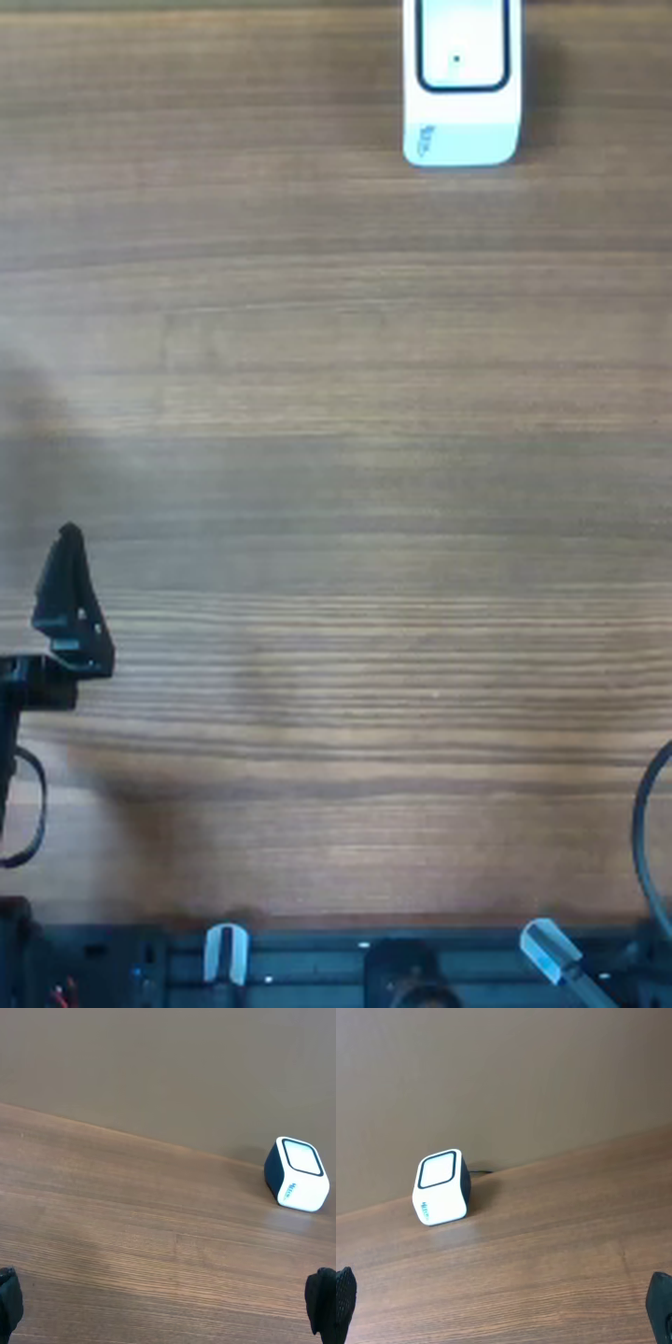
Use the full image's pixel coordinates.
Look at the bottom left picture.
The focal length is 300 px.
**Can you tell how far point (x=133, y=1127) is from the camera, in metres? A rough figure will do. Answer in JSON.**
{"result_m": 0.62}

**Tell me the distance from the viewpoint to point (x=313, y=1292). (in metres) A rough figure will do. Answer in JSON.**
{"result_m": 0.10}

**How far into the scene is the scanner located at (x=298, y=1175), counting from the camera, in metres? A rough figure will do. Answer in JSON.**
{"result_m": 0.51}

**Depth reading at point (x=181, y=1126), in metres? A rough figure will do. Answer in JSON.**
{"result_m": 0.62}

**Estimate depth: point (x=190, y=1230). (in metres) A rough figure will do. Answer in JSON.**
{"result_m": 0.41}

**At what distance from the camera does point (x=121, y=1108) appear, in metres? A rough figure will do. Answer in JSON.**
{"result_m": 0.60}

**Note to self: check how much farther point (x=230, y=1050) is from the camera than point (x=76, y=1201). (in metres) A rough figure will do. Answer in JSON.**
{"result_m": 0.15}

**Checking: how far is the scanner located at (x=298, y=1175) from point (x=313, y=1292), in metres? A rough figure will do. Answer in JSON.**
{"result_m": 0.45}

